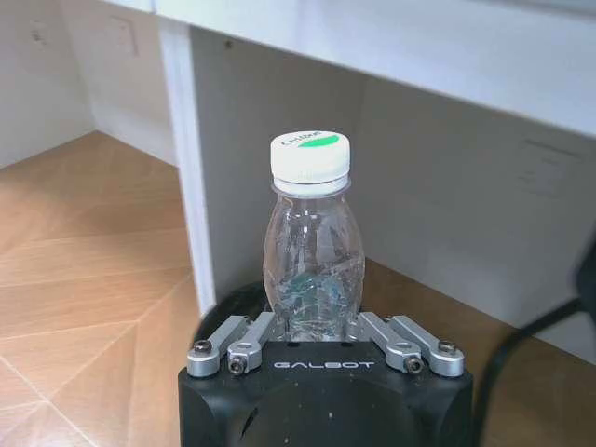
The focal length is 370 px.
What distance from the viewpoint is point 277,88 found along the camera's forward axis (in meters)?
0.474
